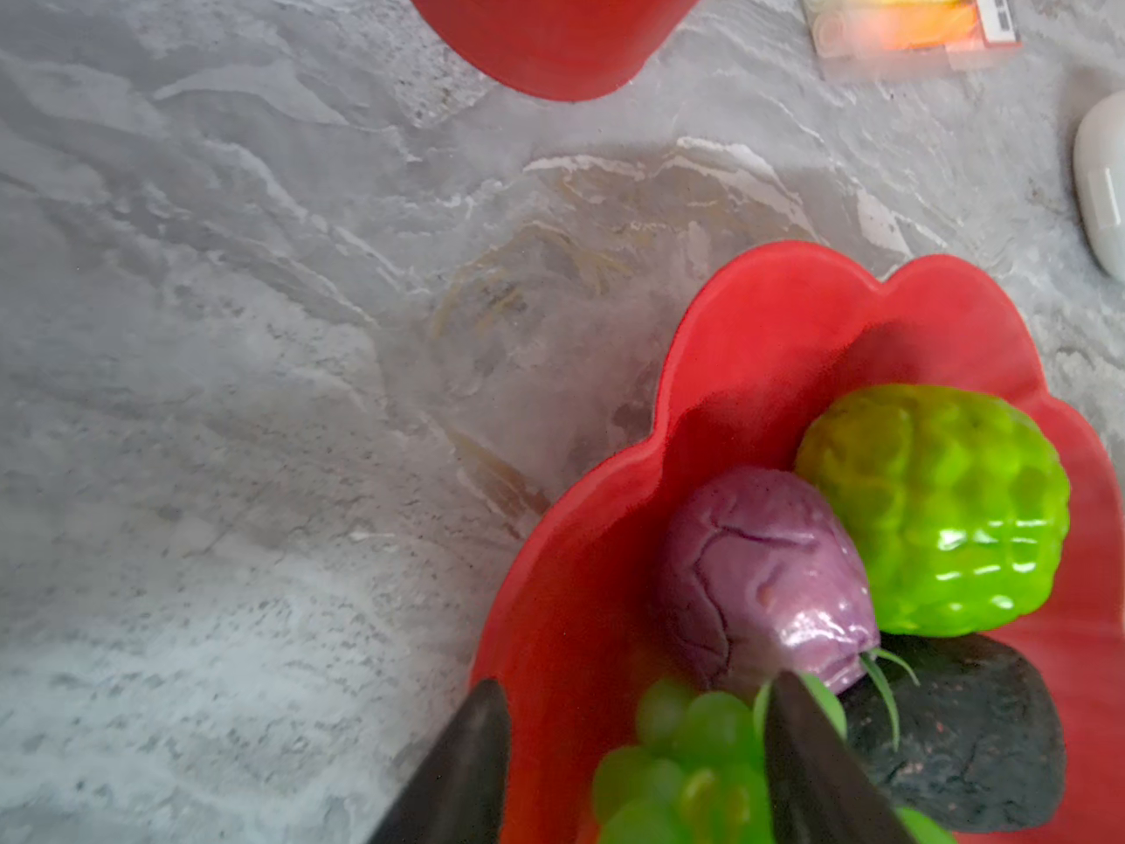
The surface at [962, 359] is 3.8 centimeters above the table.
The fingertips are 7.2 centimeters off the table.
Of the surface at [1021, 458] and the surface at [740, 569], the surface at [1021, 458] is higher.
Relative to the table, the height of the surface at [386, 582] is 0.0 centimeters.
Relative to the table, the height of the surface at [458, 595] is 0.0 centimeters.
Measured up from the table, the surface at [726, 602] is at 4.7 centimeters.
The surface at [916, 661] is 4.3 centimeters above the table.
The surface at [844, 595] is 5.9 centimeters above the table.
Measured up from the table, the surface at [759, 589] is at 5.2 centimeters.
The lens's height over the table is 15.9 centimeters.
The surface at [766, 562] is 5.2 centimeters above the table.
